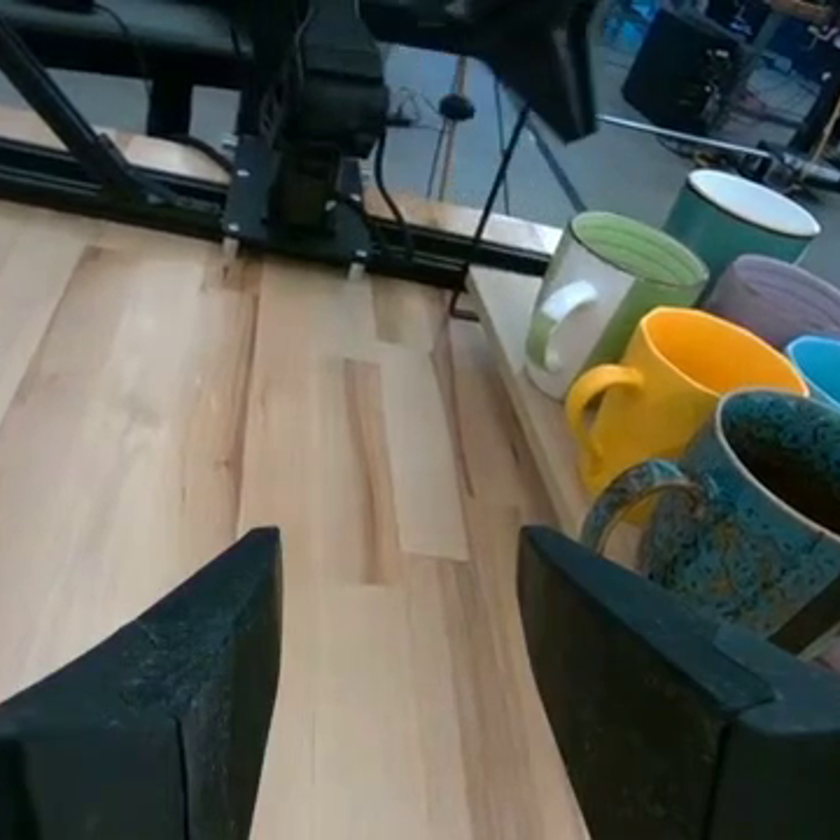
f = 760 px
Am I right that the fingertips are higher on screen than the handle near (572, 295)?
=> No
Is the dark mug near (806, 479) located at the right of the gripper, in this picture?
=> Yes
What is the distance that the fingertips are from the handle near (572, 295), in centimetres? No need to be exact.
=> 38
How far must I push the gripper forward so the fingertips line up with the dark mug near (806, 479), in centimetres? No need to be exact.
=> 22
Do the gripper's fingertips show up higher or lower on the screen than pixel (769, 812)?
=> Higher
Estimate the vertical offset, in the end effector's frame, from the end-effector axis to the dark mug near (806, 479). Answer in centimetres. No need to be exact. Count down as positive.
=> 9
